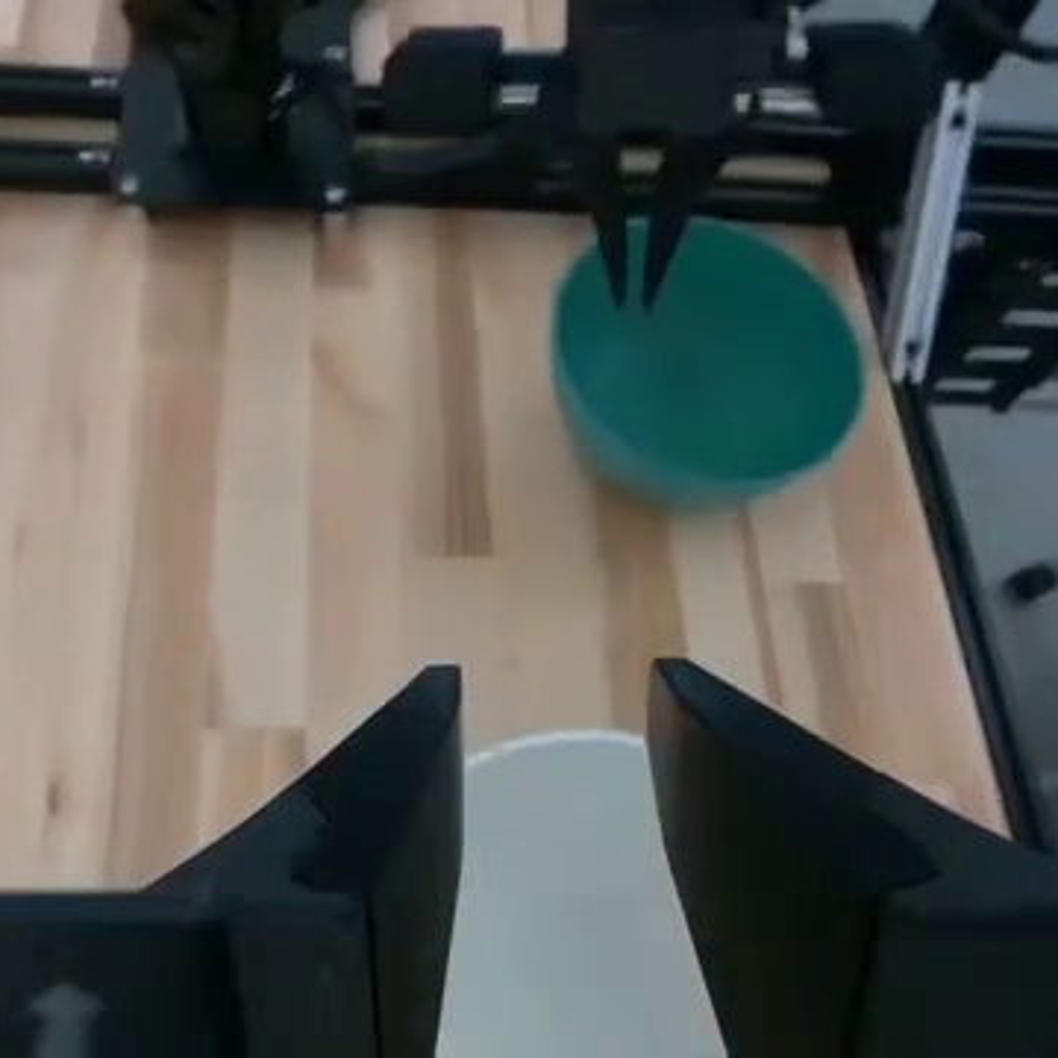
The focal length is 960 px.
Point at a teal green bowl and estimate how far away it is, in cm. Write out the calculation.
Location: (712, 383)
Edges: (553, 364), (862, 364)
Size in pixels = 862 − 553 = 309 px
Real size ≈ 14.5 cm
Depth = focal length × real size / size in pixels = 960 × 14.5 / 309 = 45.0 cm
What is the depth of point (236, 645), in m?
0.43
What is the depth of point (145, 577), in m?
0.43
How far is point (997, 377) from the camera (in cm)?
71.6
